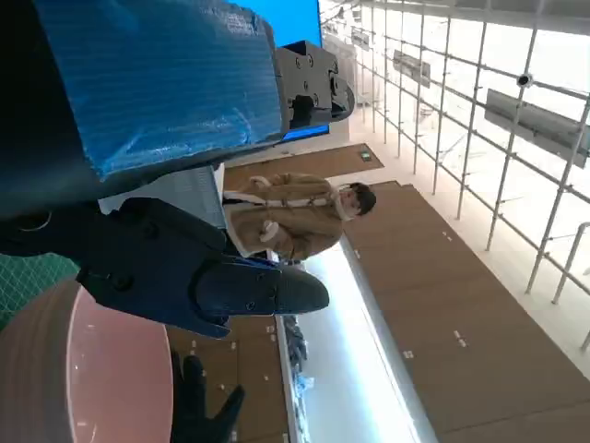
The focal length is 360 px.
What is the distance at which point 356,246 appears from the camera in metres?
3.429

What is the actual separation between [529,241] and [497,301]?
2.657 feet

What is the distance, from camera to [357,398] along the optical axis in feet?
8.363

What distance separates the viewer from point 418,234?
351.3cm

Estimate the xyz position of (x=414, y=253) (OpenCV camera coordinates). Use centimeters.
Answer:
(110.7, 27.1, 331.8)

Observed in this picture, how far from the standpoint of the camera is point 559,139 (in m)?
2.857

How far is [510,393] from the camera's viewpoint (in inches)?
89.75

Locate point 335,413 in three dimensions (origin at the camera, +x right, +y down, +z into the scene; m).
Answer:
(0.285, 1.308, 2.486)

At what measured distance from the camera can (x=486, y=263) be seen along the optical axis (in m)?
3.322

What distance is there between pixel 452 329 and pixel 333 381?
0.963 m

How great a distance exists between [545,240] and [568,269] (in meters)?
0.296

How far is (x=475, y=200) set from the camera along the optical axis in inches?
156.58

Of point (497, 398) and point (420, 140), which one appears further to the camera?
point (420, 140)

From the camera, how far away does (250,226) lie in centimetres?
208.5

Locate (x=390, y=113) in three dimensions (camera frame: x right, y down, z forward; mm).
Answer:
(1418, -1625, 5298)

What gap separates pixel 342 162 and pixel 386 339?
2.711 m

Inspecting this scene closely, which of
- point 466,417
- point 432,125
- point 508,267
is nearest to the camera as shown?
point 466,417

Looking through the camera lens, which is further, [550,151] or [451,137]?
[451,137]

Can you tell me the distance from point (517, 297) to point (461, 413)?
1.272 meters

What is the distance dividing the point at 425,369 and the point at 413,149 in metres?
3.218

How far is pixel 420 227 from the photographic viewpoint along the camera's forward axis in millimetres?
3599

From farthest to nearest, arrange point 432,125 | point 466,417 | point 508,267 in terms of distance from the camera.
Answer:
1. point 432,125
2. point 508,267
3. point 466,417

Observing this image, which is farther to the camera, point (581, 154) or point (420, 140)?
point (420, 140)
